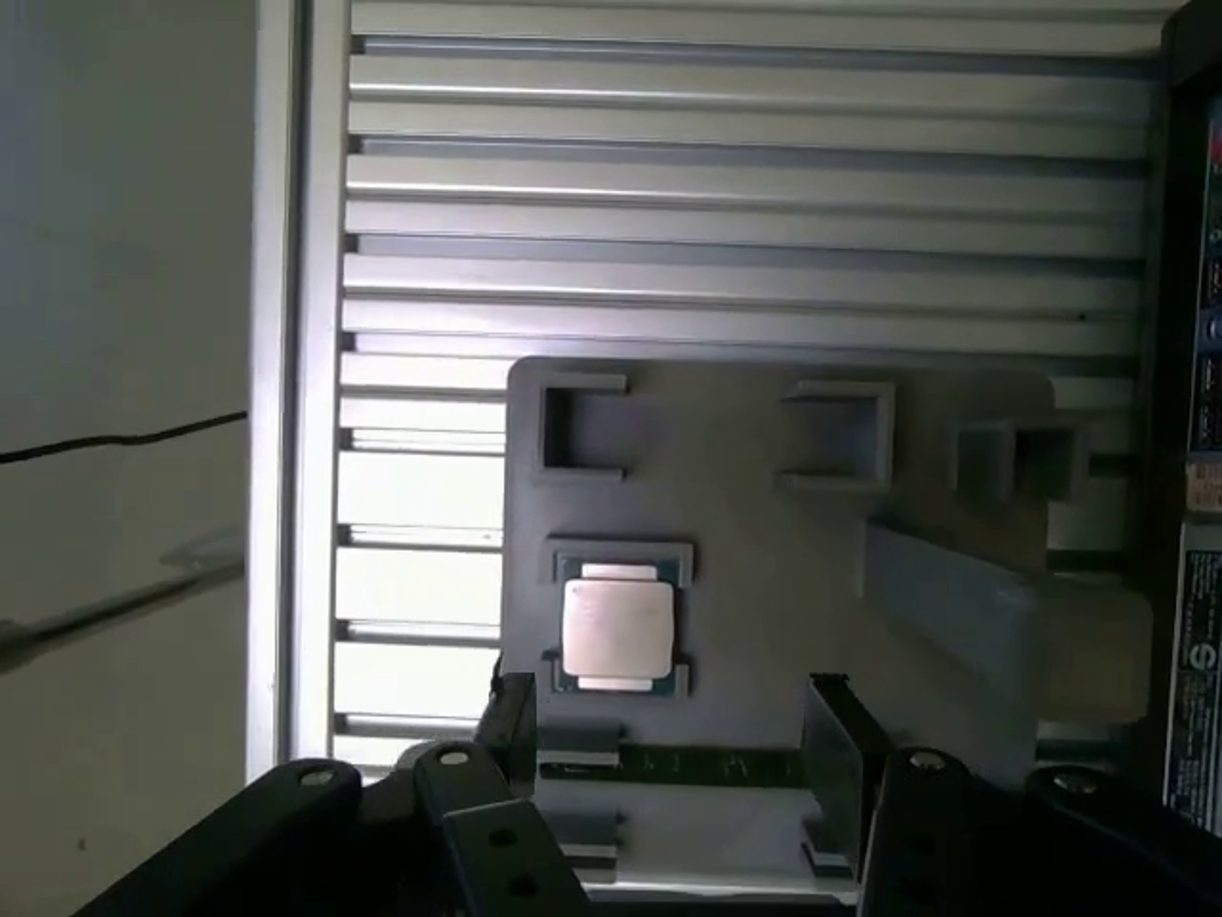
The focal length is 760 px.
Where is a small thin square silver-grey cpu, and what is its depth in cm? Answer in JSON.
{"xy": [617, 631], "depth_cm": 28.7}
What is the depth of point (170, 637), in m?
1.162
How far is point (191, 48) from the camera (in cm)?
113.1
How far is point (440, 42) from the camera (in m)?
0.302
